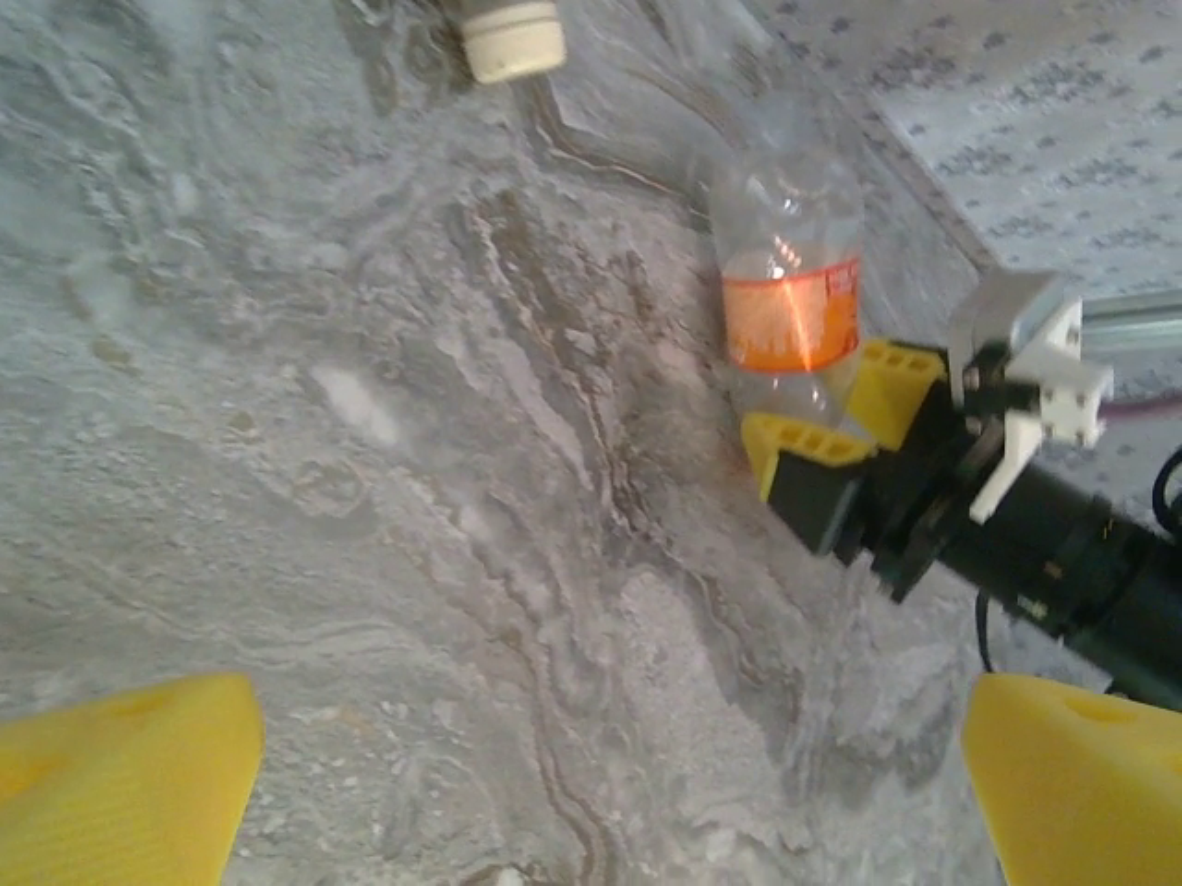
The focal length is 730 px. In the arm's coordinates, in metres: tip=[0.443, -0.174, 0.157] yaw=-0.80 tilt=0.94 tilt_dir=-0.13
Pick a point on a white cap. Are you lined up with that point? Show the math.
White cap: pixel (512, 37)
Going straight down, the gripper lands at: (225, 607)
Gap right in the picture ≈ 0.066 m
Gap up in the picture ≈ 0.173 m
Picture right, in the arm's axes = (cos(yaw), sin(yaw)) = (cos(-0.80), sin(-0.80)) = (0.697, -0.717)
Picture up, in the arm's axes = (-sin(yaw), cos(yaw)) = (0.717, 0.697)
Move = gap right * picture right + gap up * picture up = 0.066 * (0.697, -0.717) + 0.173 * (0.717, 0.697) = (0.170, 0.073) m
Goal = tip + move = (0.443, -0.174) + (0.170, 0.073) = (0.613, -0.101) m
Distance to move = sqrt(0.170^2 + 0.073^2) = 0.185 m
Lined up (within 0.02 m)? 0.185 >= 0.02, so no
